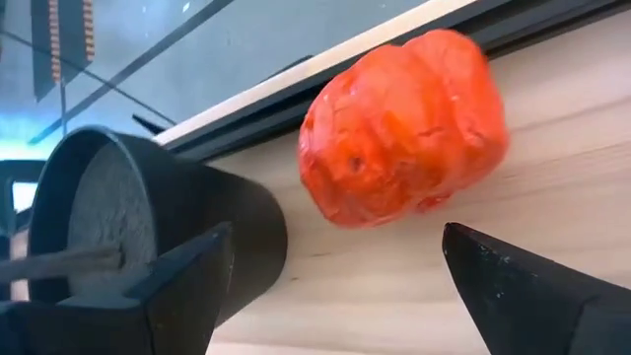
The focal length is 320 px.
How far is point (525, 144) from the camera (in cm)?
14.2
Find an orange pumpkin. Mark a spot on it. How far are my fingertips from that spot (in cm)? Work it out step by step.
Where the fingertips would meet: at (343, 234), depth ~ 10.9 cm
Orange pumpkin: at (404, 138), depth ~ 9.6 cm
Forward = object depth - fingertip depth = 9.6 - 10.9 = -1.3 cm
Right of the fingertips ~ 1.7 cm
Down from the fingertips ~ -3.1 cm
Distance = sqrt(forward**2 + right**2 + down**2) = sqrt((-1.3)**2 + 1.7**2 + (-3.1)**2) = 3.8 cm
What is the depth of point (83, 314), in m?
0.044
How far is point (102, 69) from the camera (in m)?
2.008
